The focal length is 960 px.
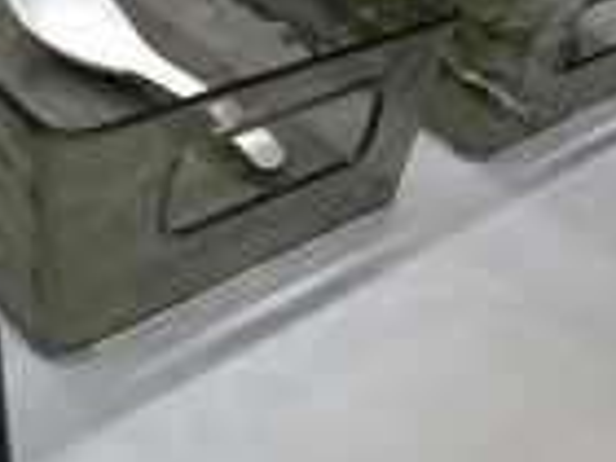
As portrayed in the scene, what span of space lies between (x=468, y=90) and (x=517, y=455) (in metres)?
0.157

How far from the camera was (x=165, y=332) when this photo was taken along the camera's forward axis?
0.279 meters

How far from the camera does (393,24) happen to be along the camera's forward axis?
1.067 ft

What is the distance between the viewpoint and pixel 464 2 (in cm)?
35.9

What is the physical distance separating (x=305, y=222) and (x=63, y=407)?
0.102 meters

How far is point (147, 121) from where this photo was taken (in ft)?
0.750

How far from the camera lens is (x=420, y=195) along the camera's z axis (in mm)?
359

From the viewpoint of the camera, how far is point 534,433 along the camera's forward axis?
0.276 meters

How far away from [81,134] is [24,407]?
0.256ft

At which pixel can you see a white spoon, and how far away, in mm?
(103, 24), 377 mm

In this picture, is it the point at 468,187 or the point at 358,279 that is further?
the point at 468,187

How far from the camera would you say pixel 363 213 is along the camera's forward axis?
0.336 meters

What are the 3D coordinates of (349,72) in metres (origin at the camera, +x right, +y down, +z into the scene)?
(0.012, -0.045, 0.277)

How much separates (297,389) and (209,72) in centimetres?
16.5

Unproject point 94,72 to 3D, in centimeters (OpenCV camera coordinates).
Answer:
(-8.4, -6.2, 37.8)

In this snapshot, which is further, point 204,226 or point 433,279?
point 433,279

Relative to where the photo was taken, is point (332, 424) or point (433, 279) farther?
point (433, 279)

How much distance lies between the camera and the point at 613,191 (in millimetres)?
387
